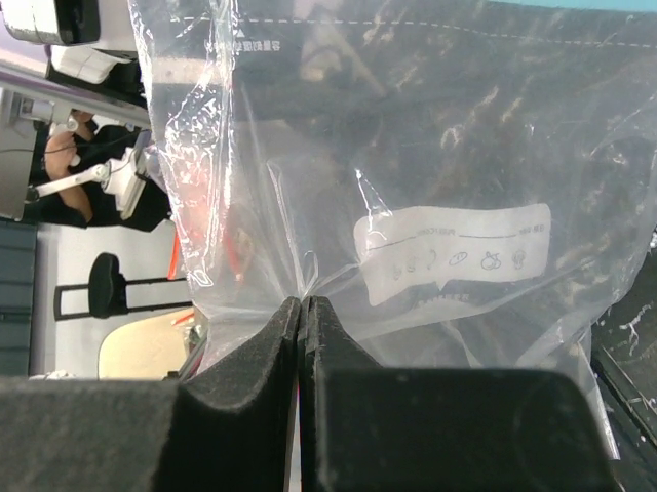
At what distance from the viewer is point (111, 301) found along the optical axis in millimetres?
2142

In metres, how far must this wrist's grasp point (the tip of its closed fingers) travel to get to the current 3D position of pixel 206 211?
0.045

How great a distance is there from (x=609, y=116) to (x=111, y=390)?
214 mm

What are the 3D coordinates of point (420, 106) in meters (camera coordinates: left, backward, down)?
(-0.041, -0.202, -0.063)

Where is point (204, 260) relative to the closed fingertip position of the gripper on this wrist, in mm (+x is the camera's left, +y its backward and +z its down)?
(35, -8, -13)

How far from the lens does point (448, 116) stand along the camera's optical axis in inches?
7.84

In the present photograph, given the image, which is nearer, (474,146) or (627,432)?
(474,146)

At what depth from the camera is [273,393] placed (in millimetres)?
83

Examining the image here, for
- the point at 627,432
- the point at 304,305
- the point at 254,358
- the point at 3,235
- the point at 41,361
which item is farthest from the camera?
the point at 3,235

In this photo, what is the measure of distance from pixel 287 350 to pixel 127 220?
67.90 inches

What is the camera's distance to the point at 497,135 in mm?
195

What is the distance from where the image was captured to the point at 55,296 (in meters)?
2.307

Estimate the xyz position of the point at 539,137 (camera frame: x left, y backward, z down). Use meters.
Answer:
(-0.091, -0.192, -0.047)

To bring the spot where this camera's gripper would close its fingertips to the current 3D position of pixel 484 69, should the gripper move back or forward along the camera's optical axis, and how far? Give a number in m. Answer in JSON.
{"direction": "forward", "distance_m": 0.042}

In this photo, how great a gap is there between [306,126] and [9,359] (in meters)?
2.586

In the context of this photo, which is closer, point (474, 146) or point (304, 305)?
point (304, 305)

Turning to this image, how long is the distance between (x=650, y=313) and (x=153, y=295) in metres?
2.470

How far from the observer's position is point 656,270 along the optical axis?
0.348 m

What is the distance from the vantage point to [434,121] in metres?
0.201

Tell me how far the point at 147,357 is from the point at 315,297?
62.71 inches

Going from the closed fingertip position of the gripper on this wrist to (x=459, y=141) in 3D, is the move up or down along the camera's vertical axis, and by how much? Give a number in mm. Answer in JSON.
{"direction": "up", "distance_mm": 65}

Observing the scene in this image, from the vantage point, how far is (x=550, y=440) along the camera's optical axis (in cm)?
3.0

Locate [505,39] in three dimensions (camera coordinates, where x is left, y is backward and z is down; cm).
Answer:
(-7.4, -18.5, -8.6)

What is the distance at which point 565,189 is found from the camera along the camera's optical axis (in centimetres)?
19.4

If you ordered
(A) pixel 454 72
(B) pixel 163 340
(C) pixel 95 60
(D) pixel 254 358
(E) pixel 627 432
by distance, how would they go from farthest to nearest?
(B) pixel 163 340, (C) pixel 95 60, (E) pixel 627 432, (A) pixel 454 72, (D) pixel 254 358

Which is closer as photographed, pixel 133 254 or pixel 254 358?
pixel 254 358
